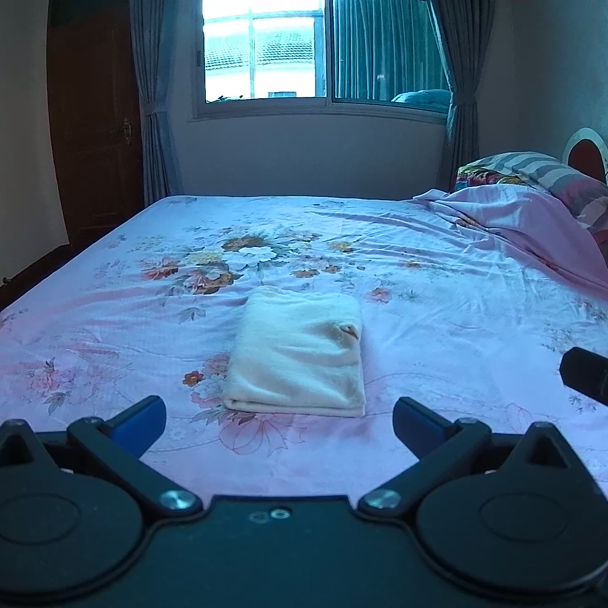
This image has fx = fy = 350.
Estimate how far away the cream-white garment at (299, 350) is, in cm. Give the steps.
Actual size: about 17.5 cm
Edge pixels: (233, 347), (360, 354)
Size in pixels = sqrt((360 - 233)^2 + (354 - 347)^2) = 127 px
Depth = focal length * actual size / size in pixels = 350 * 17.5 / 127 = 48.2 cm
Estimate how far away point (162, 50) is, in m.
1.596
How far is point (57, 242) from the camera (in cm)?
245.6
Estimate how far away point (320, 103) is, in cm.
184.6
